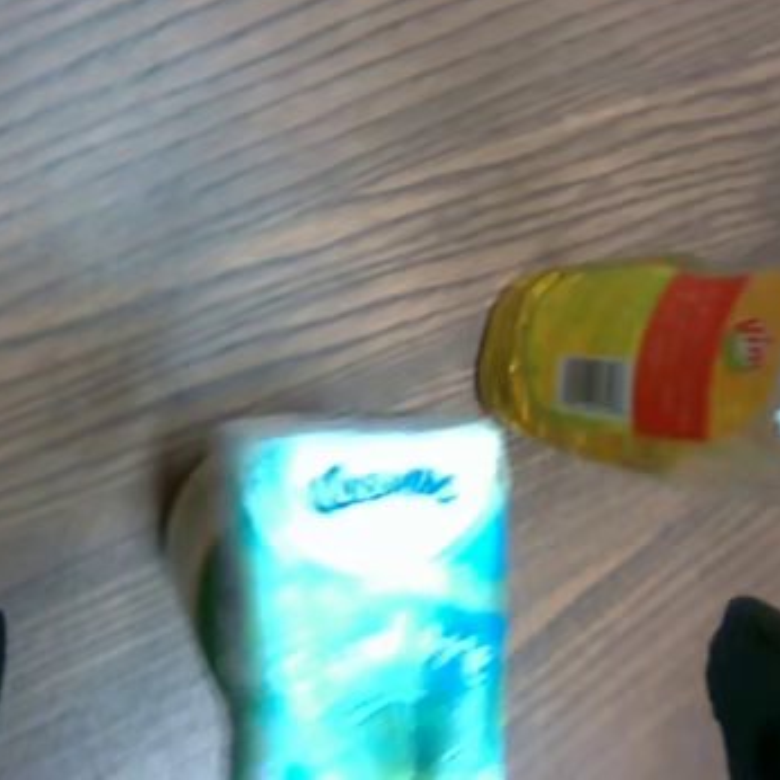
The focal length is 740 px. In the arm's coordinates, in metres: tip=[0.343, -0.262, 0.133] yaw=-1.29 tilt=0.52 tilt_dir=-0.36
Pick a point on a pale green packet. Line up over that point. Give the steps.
Pale green packet: pixel (337, 530)
Going straight down, the gripper lands at: (273, 568)
Offset right in the picture ≈ 0.011 m
Offset up in the picture ≈ 0.005 m
Picture right, in the arm's axes = (cos(yaw), sin(yaw)) = (cos(-1.29), sin(-1.29)) = (0.277, -0.961)
Picture up, in the arm's axes = (-sin(yaw), cos(yaw)) = (0.961, 0.277)
Move = offset right * picture right + offset up * picture up = 0.011 * (0.277, -0.961) + 0.005 * (0.961, 0.277) = (0.008, -0.009) m
New position = tip + move = (0.343, -0.262) + (0.008, -0.009) = (0.351, -0.271) m
Distance to move = sqrt(0.008^2 + (-0.009)^2) = 0.012 m
Already lined up (within 0.02 m)? 0.012 < 0.02, so yes
